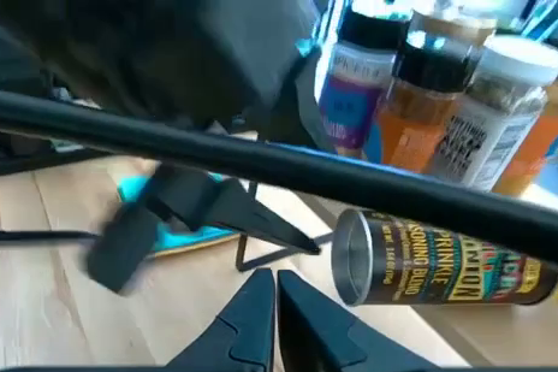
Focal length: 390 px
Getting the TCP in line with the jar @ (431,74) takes 0.097 m to the right and 0.055 m up.
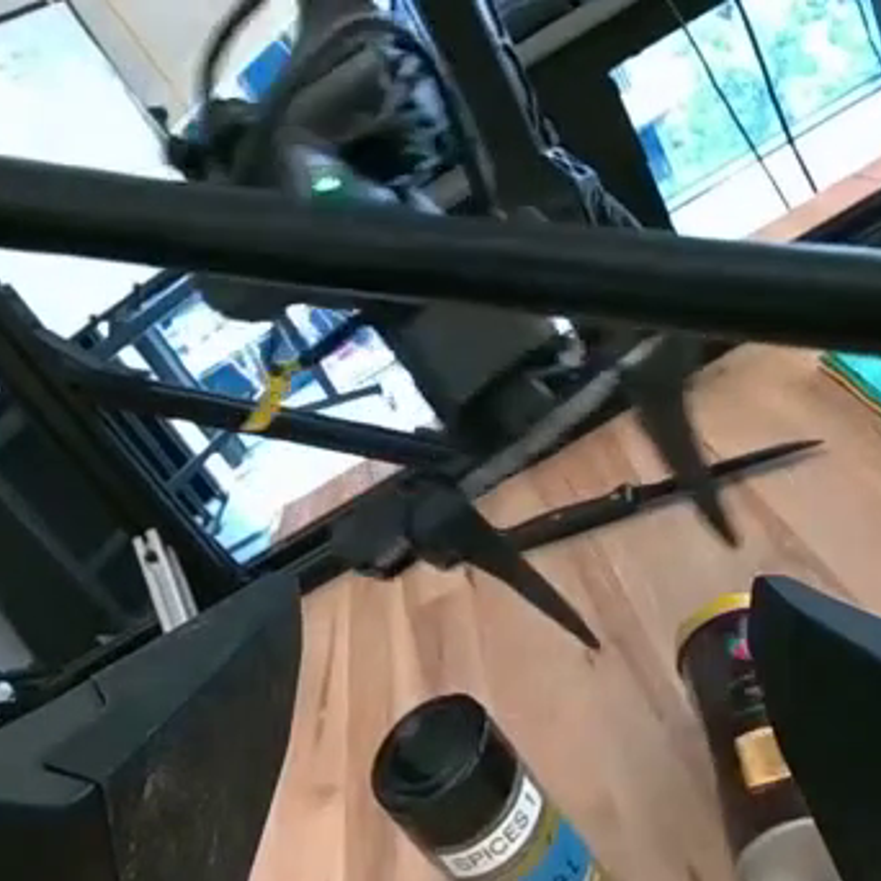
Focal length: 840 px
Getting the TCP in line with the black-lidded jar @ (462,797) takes 0.007 m to the left and 0.120 m down.
